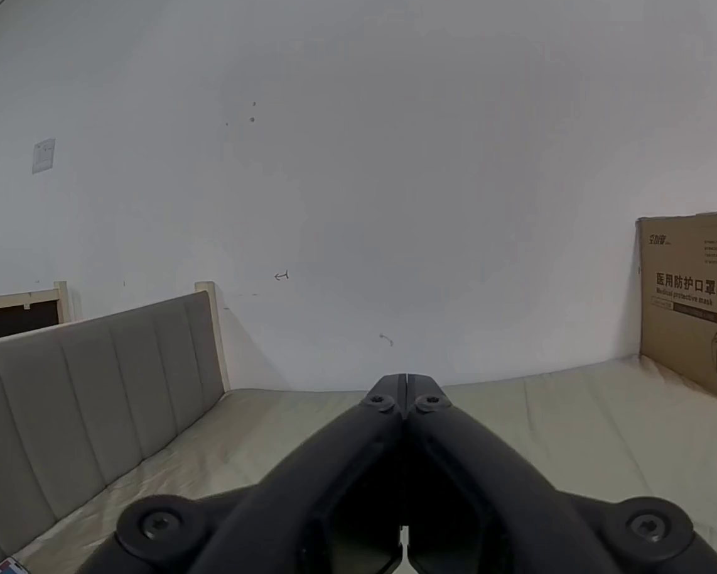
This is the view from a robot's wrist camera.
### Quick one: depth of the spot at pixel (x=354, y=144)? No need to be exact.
1.09 metres.

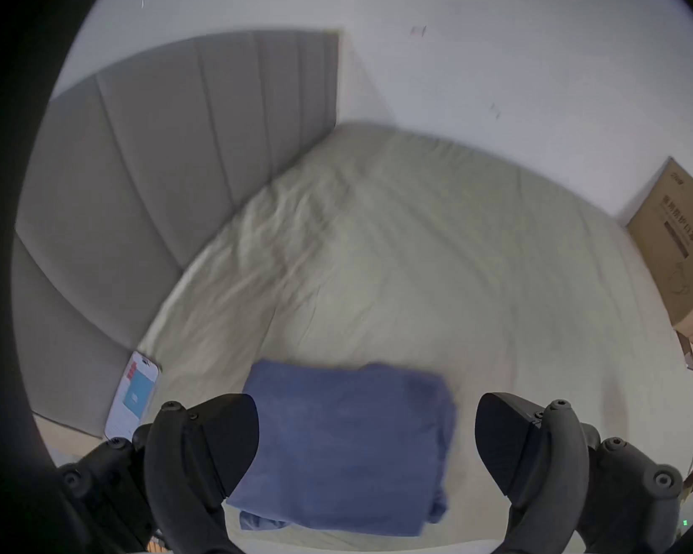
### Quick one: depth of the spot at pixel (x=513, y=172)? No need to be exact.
0.63 metres.

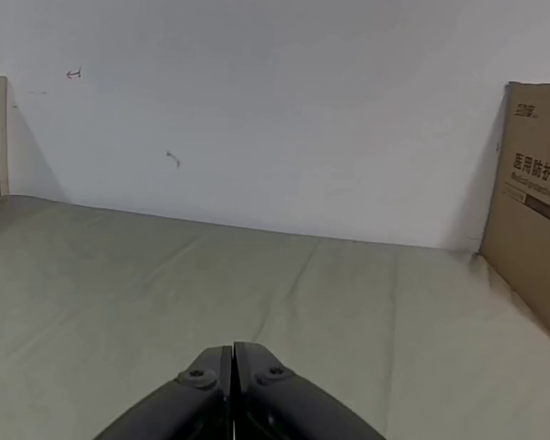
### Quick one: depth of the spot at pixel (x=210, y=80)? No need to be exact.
1.03 metres.

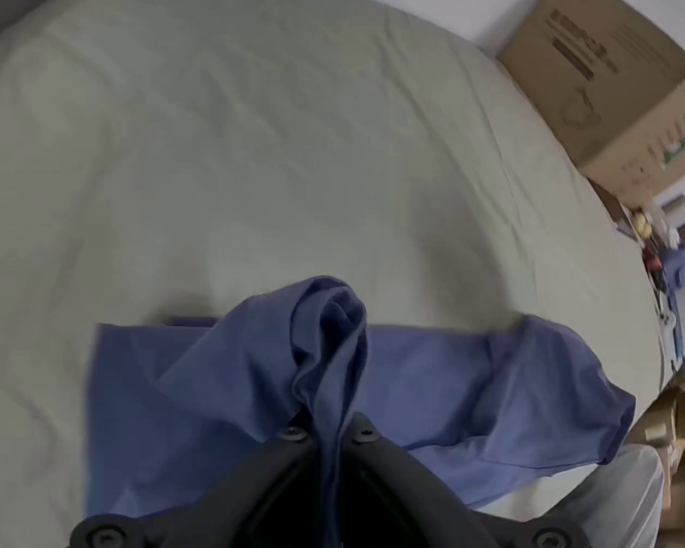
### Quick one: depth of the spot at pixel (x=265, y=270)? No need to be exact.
0.22 metres.

